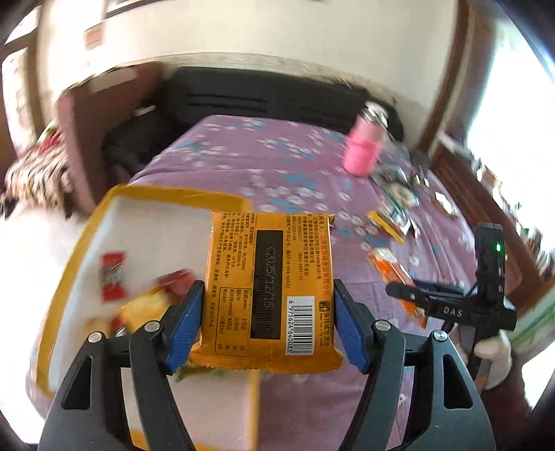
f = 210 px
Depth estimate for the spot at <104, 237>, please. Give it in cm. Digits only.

24.3

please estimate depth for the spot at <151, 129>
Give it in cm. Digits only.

114.2

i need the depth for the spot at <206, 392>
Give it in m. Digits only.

0.155

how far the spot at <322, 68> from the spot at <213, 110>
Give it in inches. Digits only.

34.9

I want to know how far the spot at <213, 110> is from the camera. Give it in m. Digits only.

1.314

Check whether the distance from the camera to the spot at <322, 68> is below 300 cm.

yes

